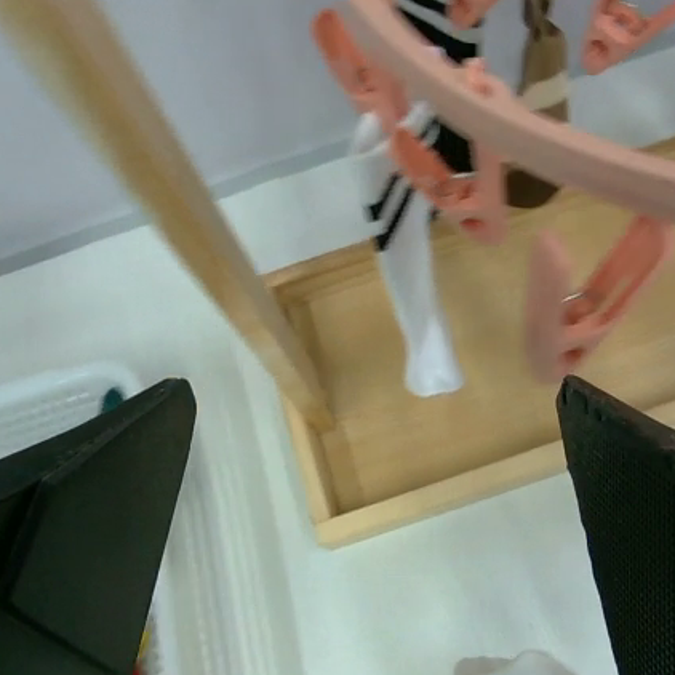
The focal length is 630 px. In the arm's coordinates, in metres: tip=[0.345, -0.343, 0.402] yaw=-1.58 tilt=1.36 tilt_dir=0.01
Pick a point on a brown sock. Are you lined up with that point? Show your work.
Brown sock: at (541, 26)
Spot straight below the gripper: (431, 567)
Offset right in the image ≈ 0.105 m
Offset up in the image ≈ 0.348 m
Image right, in the arm's axes = (cos(yaw), sin(yaw)) = (cos(-1.58), sin(-1.58)) = (-0.009, -1.000)
Image up, in the arm's axes = (-sin(yaw), cos(yaw)) = (1.000, -0.009)
Move = offset right · image right + offset up · image up = 0.105 · (-0.009, -1.000) + 0.348 · (1.000, -0.009) = (0.347, -0.108) m
New position = tip + move = (0.345, -0.343) + (0.347, -0.108) = (0.692, -0.451) m
Length of the move = √(0.347² + (-0.108)²) = 0.363 m
Lined up (within 0.02 m)? 0.363 ≥ 0.02, so no
